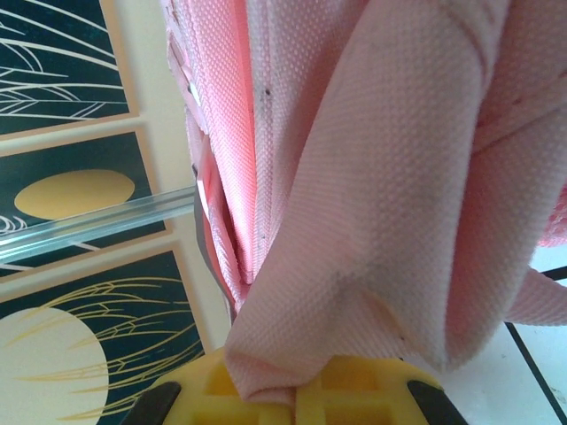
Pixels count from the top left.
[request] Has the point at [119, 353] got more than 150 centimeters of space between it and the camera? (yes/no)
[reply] No.
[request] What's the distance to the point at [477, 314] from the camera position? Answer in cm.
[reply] 6.4 centimeters, roughly.
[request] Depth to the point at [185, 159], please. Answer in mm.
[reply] About 609 millimeters from the camera.
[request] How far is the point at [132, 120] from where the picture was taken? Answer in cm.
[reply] The depth is 47.3 centimeters.
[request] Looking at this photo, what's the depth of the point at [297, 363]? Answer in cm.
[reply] About 6.3 centimeters from the camera.
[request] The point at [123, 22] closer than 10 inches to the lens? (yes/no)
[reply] No.
